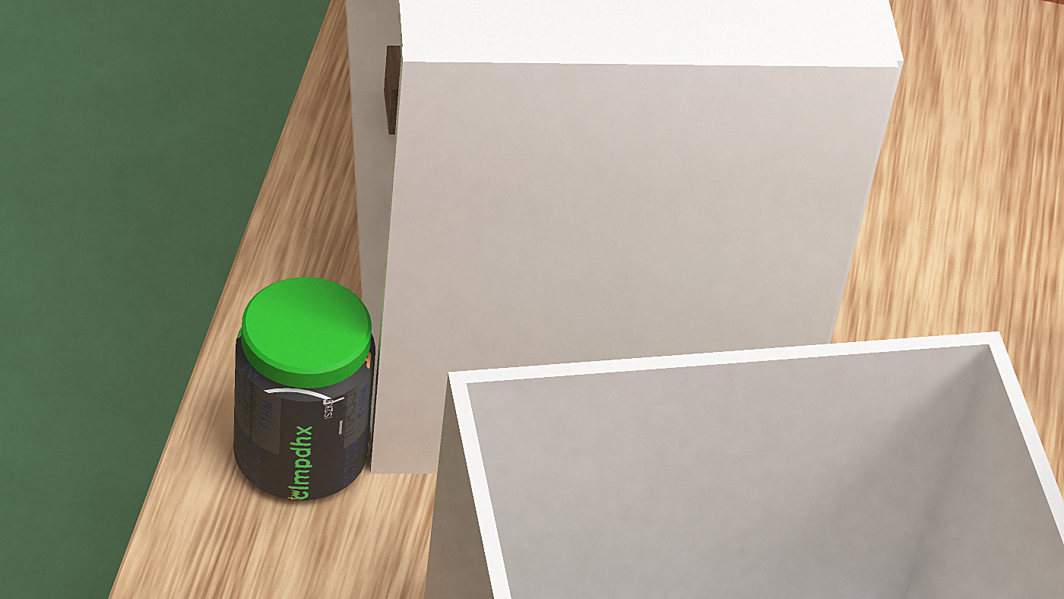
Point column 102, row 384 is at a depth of 236 centimetres.
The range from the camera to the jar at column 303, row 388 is 140 centimetres.
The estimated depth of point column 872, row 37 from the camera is 130 centimetres.
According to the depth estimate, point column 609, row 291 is 139 centimetres from the camera.
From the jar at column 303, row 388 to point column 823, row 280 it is 27 centimetres.
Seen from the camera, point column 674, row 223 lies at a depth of 136 centimetres.
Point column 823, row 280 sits 140 centimetres from the camera.
